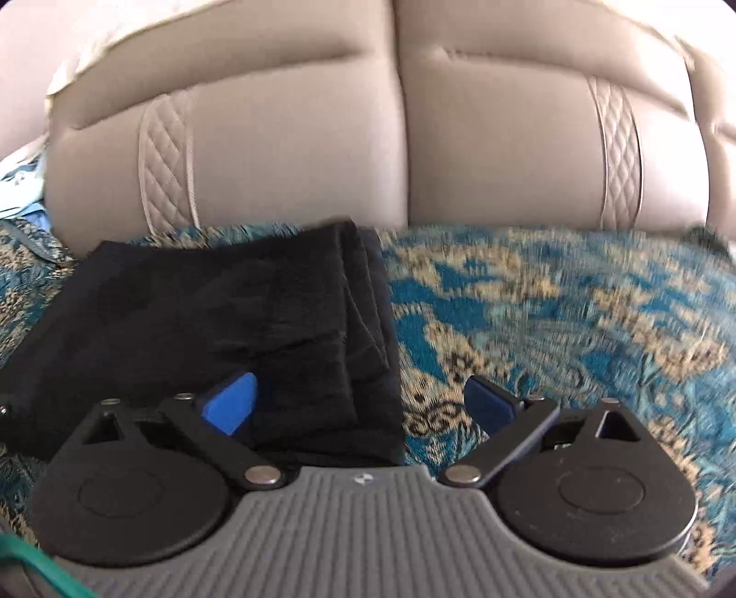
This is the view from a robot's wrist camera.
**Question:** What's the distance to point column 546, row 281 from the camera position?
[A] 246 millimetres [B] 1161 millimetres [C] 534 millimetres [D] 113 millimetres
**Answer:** [A] 246 millimetres

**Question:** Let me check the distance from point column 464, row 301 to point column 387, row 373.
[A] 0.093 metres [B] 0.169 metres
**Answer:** [A] 0.093 metres

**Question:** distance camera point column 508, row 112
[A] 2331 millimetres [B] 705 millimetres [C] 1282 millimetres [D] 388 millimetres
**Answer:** [D] 388 millimetres

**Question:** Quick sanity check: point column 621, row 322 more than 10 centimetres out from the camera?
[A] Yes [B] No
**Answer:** [A] Yes

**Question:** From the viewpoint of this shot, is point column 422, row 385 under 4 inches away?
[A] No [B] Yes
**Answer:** [A] No

